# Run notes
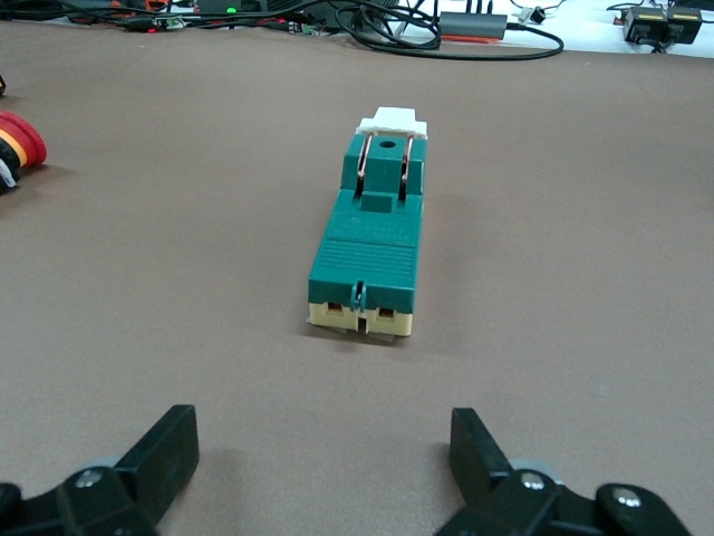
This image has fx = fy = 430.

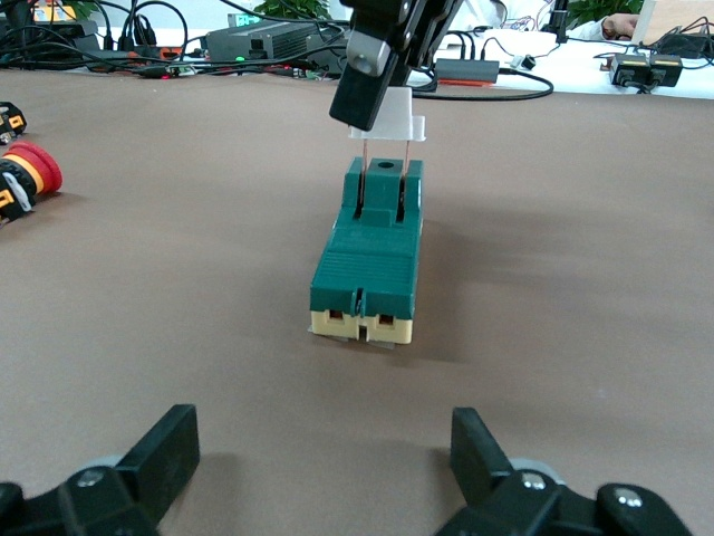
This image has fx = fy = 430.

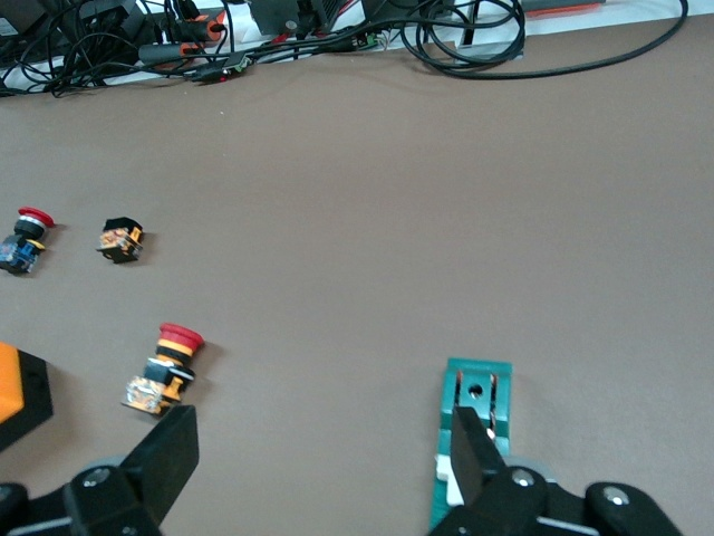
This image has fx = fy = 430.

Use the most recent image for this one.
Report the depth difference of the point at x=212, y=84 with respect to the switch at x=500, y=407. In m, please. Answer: 0.380
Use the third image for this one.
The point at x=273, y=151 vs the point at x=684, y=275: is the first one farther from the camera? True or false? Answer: True
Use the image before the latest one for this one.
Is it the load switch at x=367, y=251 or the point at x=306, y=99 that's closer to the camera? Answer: load switch at x=367, y=251
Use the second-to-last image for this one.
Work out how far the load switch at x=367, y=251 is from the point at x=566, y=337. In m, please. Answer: 0.098
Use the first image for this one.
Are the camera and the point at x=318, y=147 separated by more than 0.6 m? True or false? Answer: False
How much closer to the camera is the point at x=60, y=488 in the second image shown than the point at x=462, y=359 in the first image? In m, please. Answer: 0.077
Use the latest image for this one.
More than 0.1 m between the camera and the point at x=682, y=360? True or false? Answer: True
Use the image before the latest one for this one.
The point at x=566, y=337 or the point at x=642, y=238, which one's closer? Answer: point at x=566, y=337
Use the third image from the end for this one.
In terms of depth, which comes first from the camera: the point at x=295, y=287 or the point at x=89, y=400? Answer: point at x=89, y=400
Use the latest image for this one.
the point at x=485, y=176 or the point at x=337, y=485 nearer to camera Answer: point at x=337, y=485
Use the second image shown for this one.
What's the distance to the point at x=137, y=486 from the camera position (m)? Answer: 0.111
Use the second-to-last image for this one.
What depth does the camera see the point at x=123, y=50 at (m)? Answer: 0.749
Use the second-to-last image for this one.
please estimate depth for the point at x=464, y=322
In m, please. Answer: 0.203
